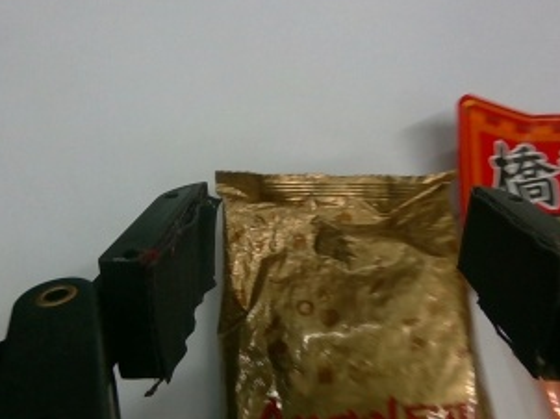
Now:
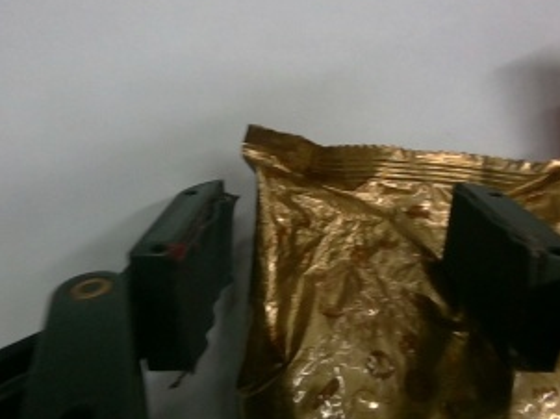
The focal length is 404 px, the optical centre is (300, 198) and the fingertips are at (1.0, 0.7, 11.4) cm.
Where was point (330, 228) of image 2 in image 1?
[278, 230]
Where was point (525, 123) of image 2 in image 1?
[426, 163]
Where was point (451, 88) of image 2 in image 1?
[372, 142]
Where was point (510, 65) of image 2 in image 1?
[415, 125]
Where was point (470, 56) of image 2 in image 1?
[386, 121]
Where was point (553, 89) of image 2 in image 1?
[445, 140]
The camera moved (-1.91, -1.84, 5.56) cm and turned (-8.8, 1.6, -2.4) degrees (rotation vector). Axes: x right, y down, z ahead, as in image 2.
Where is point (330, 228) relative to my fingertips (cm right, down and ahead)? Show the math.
In image 1: (278, 230)
Lens distortion: small
Without the rotation = (278, 230) rotated by (8.8, -1.6, 2.4) degrees = (267, 167)
Parallax in x = 267 − 330 = -63 px
Pixels from centre = 267 − 300 = -33 px
Depth = (focal length × move right − pixels from centre × move ahead) ÷ parallax = (404 × (-1.91) − (-33) × 5.56) ÷ (-63) = (-771.64 − (-183.48)) ÷ (-63) = -588.16 ÷ (-63) = 9.3 cm
Right of the camera = (x − centre x) × depth ÷ focal length = (330 − 300) × 9.3 ÷ 404 = 0.7 cm
Down from the camera = (y − centre y) × depth ÷ focal length = (228 − 198) × 9.3 ÷ 404 = 0.7 cm
Offset = (right, down, depth) − fingertips = (0.7, 0.7, 9.3) − (1.0, 0.7, 11.4) = (-0.3, 0.0, -2.1) cm
If I closed now, would that point be between the fingertips? yes
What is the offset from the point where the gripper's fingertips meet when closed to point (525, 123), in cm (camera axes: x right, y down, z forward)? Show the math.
In image 1: (426, 163)
Lens distortion: small
Without the rotation = (426, 163) rotated by (8.8, -1.6, 2.4) degrees = (419, 105)
Parallax in x = 419 − 525 = -106 px
Pixels from centre = 419 − 300 = 119 px
Depth = (focal length × move right − pixels from centre × move ahead) ÷ parallax = (404 × (-1.91) − 119 × 5.56) ÷ (-106) = (-771.64 − 661.64) ÷ (-106) = -1433.28 ÷ (-106) = 13.5 cm
Right of the camera = (x − centre x) × depth ÷ focal length = (525 − 300) × 13.5 ÷ 404 = 7.5 cm
Down from the camera = (y − centre y) × depth ÷ focal length = (123 − 198) × 13.5 ÷ 404 = -2.5 cm
Offset = (right, down, depth) − fingertips = (7.5, -2.5, 13.5) − (1.0, 0.7, 11.4) = (6.5, -3.2, 2.1) cm
If I closed now, would that point be between the fingertips? no
